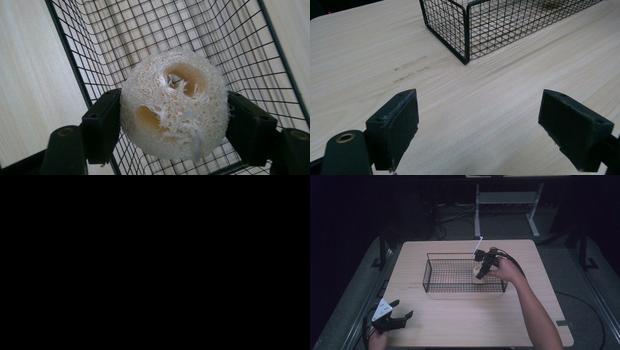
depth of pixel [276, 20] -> about 0.190 meters
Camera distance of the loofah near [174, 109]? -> about 0.069 meters
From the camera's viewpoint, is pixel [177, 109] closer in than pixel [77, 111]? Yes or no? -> yes
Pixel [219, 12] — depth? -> about 0.173 meters
